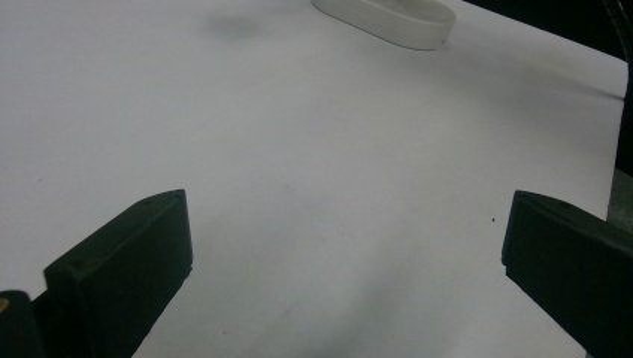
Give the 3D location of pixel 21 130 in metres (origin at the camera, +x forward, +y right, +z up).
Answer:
(0.191, -0.175, 0.029)

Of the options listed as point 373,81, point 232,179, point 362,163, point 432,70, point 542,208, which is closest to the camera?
point 542,208

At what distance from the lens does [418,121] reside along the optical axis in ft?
0.876

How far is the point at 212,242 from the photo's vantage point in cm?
16.4

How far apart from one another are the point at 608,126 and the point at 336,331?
1.157 feet

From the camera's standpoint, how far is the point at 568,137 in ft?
0.956

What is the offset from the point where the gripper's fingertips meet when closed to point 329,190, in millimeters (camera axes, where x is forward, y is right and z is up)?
(87, -2, 1)

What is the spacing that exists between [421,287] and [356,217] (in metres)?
0.052

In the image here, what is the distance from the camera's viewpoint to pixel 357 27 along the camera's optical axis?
1.221 ft

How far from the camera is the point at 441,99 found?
0.298 meters

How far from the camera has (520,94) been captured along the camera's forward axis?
1.092 ft

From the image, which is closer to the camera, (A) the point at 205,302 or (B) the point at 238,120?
(A) the point at 205,302

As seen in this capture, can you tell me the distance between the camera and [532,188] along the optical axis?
235 mm

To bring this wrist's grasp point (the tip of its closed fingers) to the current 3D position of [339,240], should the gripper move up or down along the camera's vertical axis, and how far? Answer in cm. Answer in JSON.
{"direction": "down", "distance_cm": 2.6}

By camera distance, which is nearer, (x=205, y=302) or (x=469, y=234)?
(x=205, y=302)

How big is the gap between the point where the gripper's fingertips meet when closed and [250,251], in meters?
0.073

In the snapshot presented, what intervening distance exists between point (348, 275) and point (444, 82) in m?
0.239

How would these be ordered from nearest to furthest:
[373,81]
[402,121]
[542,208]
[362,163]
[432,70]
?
[542,208], [362,163], [402,121], [373,81], [432,70]

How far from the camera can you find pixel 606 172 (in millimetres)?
265

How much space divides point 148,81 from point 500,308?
273 millimetres

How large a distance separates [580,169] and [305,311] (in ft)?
0.841

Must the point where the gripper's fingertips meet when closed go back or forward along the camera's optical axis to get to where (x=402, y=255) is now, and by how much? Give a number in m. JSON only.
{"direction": "forward", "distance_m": 0.065}

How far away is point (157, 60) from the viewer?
0.861 feet

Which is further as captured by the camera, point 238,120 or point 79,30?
point 79,30

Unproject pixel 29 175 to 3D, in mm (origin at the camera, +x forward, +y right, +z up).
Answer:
(172, -154, 2)

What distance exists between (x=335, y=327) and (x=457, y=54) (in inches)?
13.59

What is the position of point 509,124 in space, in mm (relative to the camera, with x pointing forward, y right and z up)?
(290, 174, 49)
